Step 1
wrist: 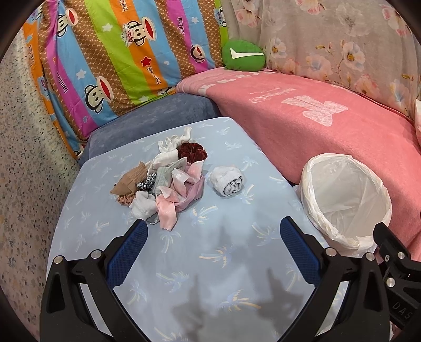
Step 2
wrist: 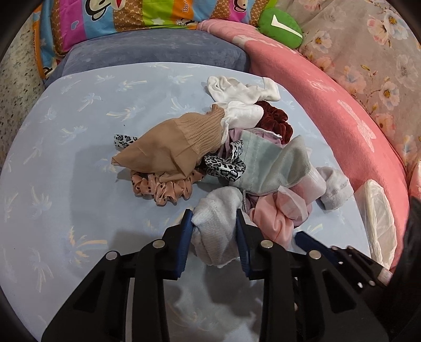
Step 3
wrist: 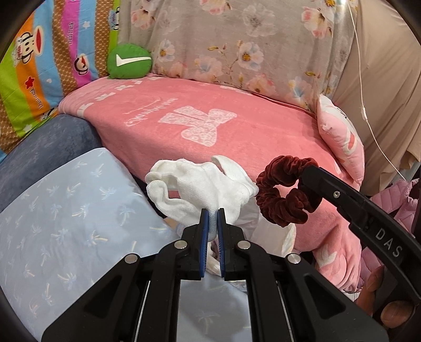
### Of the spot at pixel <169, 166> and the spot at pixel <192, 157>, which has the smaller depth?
The spot at pixel <169, 166> is in front.

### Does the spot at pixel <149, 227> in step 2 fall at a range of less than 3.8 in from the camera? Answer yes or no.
no

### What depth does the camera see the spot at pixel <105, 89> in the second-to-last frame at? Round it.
Roughly 8 in from the viewpoint.

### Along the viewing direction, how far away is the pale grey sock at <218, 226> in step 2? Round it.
About 4 in.

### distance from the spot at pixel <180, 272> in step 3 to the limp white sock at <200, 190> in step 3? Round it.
About 3 in apart.

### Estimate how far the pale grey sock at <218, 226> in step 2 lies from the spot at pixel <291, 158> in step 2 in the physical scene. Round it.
roughly 4 in

